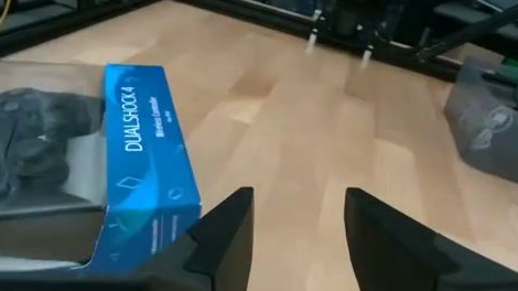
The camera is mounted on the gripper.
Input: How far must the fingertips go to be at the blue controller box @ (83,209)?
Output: The gap is 0.124 metres.
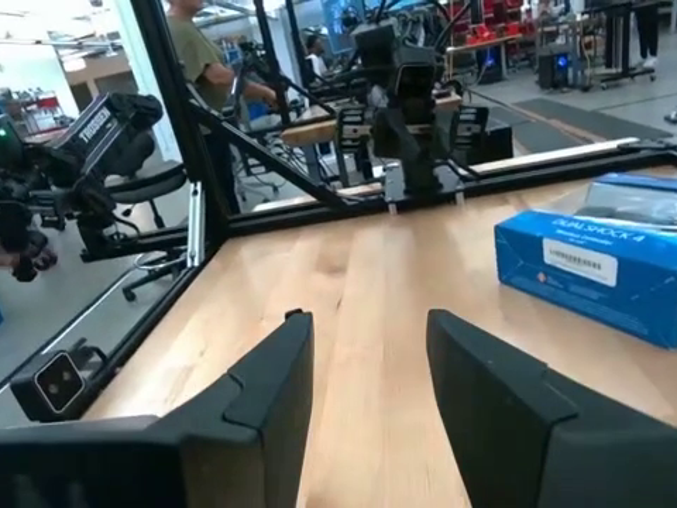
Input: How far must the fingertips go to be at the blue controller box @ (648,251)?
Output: The gap is 0.326 metres.
